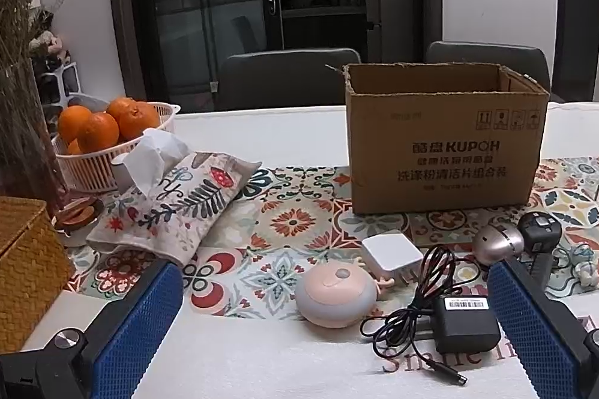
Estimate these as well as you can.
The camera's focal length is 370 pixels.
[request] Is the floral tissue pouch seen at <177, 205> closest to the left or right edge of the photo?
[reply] Left.
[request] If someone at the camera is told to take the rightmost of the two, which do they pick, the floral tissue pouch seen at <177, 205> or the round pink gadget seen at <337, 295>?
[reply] The round pink gadget.
